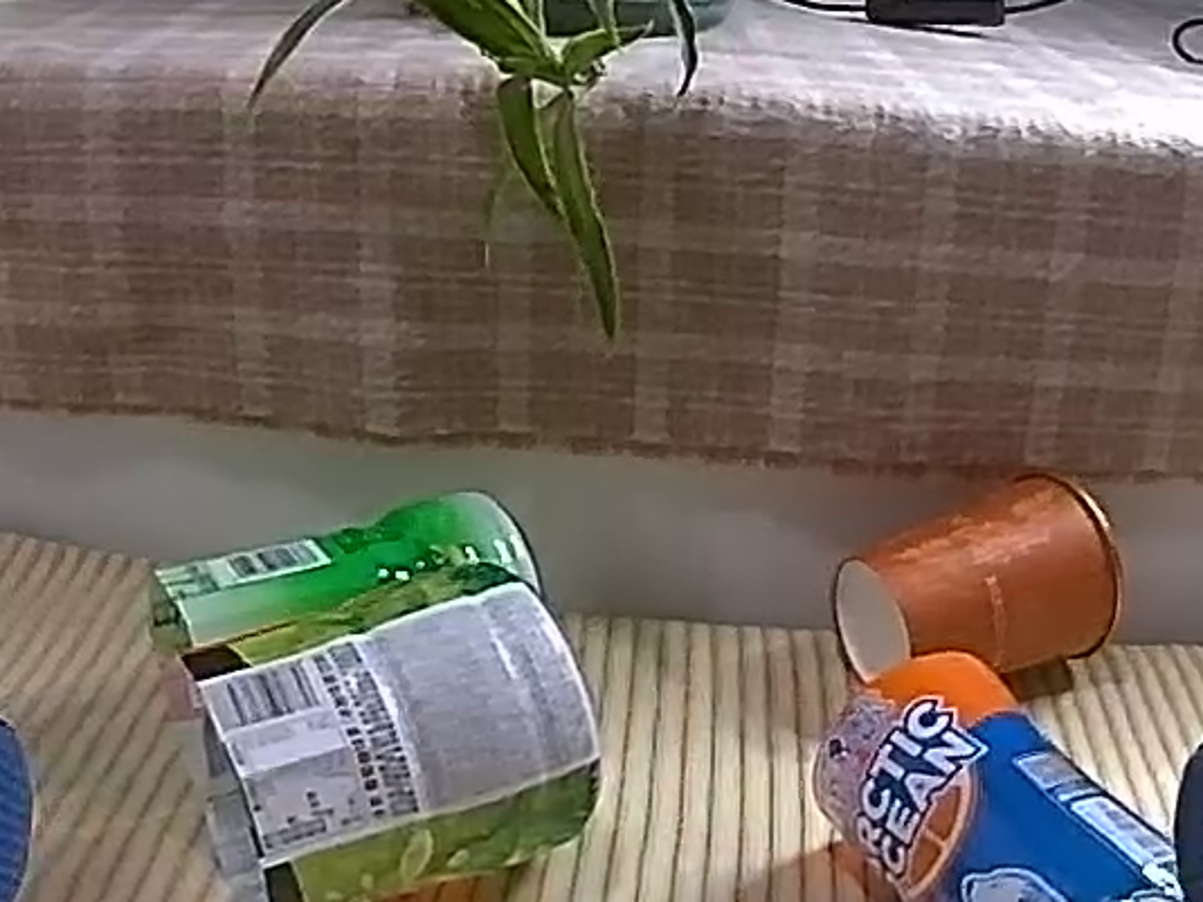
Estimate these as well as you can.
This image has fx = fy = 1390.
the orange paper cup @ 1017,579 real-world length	10 cm
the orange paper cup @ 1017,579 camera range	44 cm
